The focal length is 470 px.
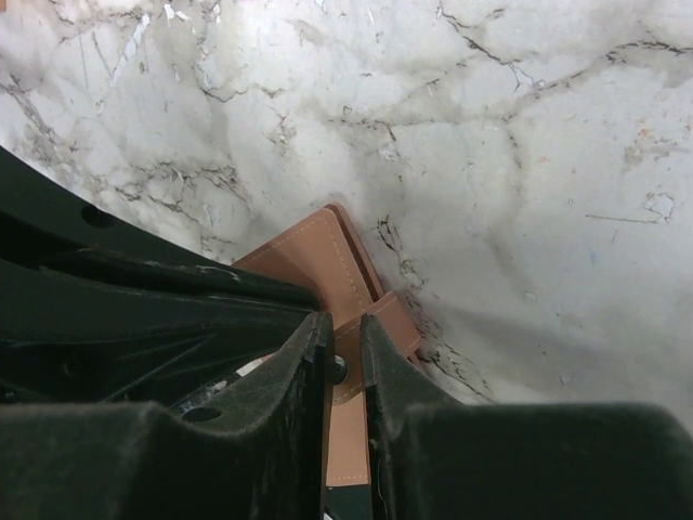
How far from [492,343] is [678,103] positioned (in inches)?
3.43

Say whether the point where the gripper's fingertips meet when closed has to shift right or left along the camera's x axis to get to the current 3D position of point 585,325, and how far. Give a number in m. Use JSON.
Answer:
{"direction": "right", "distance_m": 0.070}

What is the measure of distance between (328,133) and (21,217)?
10.1 centimetres

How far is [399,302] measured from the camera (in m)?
0.170

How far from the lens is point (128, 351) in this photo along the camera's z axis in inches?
6.07

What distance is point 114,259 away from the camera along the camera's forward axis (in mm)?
142

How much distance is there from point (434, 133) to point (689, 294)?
0.274 feet

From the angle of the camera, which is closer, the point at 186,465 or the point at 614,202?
the point at 186,465

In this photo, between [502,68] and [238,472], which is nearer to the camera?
[238,472]

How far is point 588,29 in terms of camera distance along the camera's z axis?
11.4 centimetres

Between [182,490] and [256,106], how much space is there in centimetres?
18.0

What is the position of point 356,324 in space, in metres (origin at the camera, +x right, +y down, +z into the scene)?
(0.004, 0.023, 0.165)

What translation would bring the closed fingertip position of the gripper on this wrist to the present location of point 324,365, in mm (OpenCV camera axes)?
(-6, 7, -27)

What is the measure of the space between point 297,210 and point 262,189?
0.073ft

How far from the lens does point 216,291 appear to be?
0.160 metres

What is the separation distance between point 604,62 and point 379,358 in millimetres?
91

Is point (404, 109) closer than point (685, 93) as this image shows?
No

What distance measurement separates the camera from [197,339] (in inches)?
6.20

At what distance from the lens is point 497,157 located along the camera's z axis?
138 millimetres

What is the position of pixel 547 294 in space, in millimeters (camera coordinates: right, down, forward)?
(61, 10, 140)

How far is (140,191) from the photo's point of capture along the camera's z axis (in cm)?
28.1

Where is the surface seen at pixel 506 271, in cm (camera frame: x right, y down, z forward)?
(5.0, 0.4, 14.6)

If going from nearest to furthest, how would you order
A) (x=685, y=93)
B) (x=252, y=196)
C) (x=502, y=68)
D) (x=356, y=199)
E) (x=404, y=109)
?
(x=685, y=93) < (x=502, y=68) < (x=404, y=109) < (x=356, y=199) < (x=252, y=196)

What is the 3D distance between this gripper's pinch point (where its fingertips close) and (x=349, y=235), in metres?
0.042

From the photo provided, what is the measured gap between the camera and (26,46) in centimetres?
32.4

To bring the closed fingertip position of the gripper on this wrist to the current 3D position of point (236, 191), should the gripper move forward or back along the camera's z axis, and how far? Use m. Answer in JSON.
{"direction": "forward", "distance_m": 0.073}

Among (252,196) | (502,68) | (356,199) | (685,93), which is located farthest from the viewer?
(252,196)
